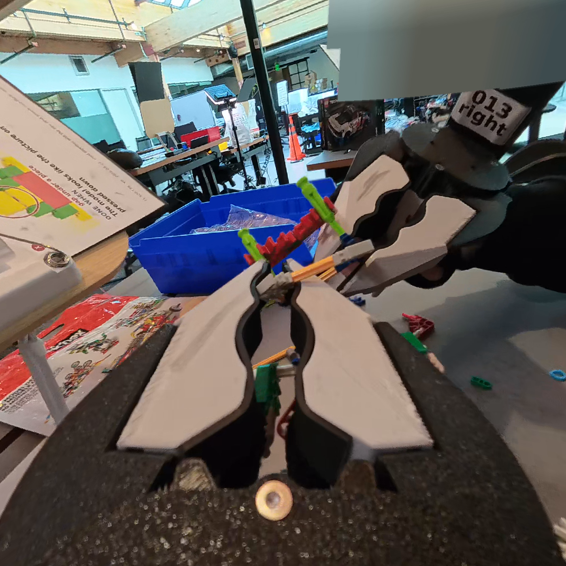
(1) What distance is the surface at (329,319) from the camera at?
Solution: I'd estimate 97 mm.
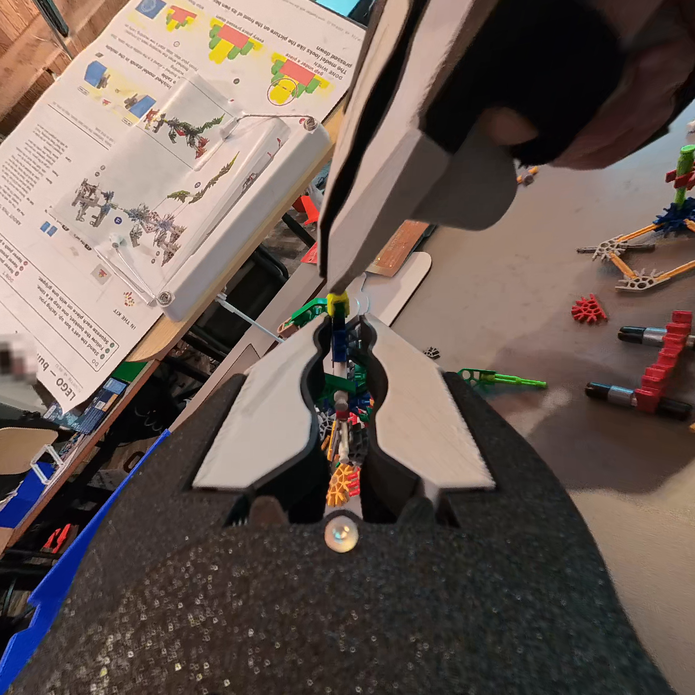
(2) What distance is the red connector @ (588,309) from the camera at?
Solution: I'd estimate 186 mm.
